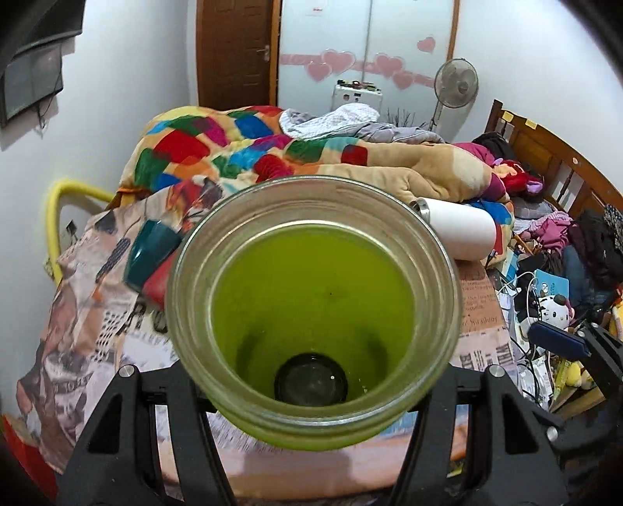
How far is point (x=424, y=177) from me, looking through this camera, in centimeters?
Somewhere near 61.2 centimeters.
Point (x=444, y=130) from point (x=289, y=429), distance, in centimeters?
It comes to 240.1 centimeters.
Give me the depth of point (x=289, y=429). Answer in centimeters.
About 4.4 centimeters from the camera.
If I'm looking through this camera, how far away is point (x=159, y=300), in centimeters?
21.0 centimeters from the camera.
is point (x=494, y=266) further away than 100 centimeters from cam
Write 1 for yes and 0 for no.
0
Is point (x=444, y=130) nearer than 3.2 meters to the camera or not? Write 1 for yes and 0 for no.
1
